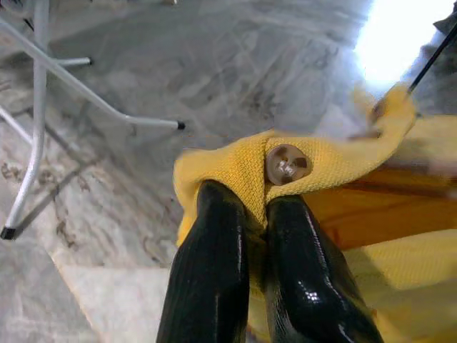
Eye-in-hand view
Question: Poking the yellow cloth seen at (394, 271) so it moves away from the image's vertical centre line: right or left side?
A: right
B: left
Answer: B

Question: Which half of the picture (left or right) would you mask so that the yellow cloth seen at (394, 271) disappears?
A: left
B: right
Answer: B

